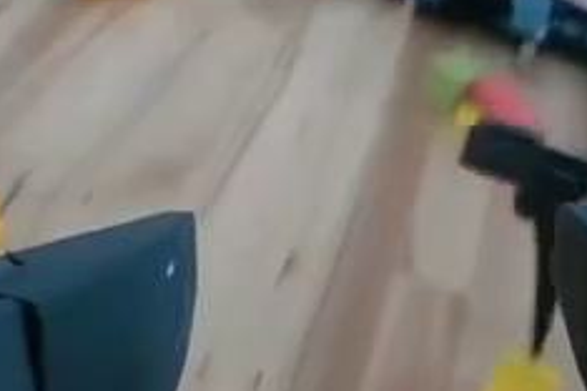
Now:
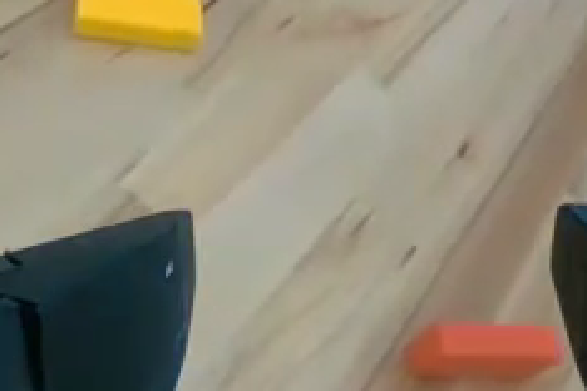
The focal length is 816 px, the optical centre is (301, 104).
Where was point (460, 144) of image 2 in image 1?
[285, 258]
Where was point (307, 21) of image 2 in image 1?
[111, 186]
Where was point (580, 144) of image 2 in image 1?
[400, 220]
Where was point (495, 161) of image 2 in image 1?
[322, 264]
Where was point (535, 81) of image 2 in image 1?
[344, 175]
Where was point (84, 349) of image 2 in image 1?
on the gripper
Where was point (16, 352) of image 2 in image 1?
on the gripper
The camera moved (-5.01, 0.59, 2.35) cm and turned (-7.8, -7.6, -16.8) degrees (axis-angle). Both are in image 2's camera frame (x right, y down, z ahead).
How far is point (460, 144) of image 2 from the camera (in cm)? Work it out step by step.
Same point in image 1: (285, 258)
Lens distortion: small
Corrected for the turn = (285, 258) rotated by (7.8, 7.6, 16.8) degrees = (364, 152)
Parallax in x = 364 - 460 = -96 px
Pixels from centre = 364 - 301 = 63 px
Depth = (focal length * move right - pixels from centre * move ahead) / parallax = (816 * (-5.01) - 63 * 2.35) / (-96) = (-4088.16 - 148.05) / (-96) = -4236.21 / (-96) = 44.1 cm
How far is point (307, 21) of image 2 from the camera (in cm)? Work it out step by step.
Same point in image 1: (111, 186)
Lens distortion: small
Corrected for the turn = (111, 186) rotated by (7.8, 7.6, 16.8) degrees = (222, 34)
Parallax in x = 222 - 307 = -85 px
Pixels from centre = 222 - 301 = -79 px
Depth = (focal length * move right - pixels from centre * move ahead) / parallax = (816 * (-5.01) - (-79) * 2.35) / (-85) = (-4088.16 - (-185.65)) / (-85) = -3902.51 / (-85) = 45.9 cm
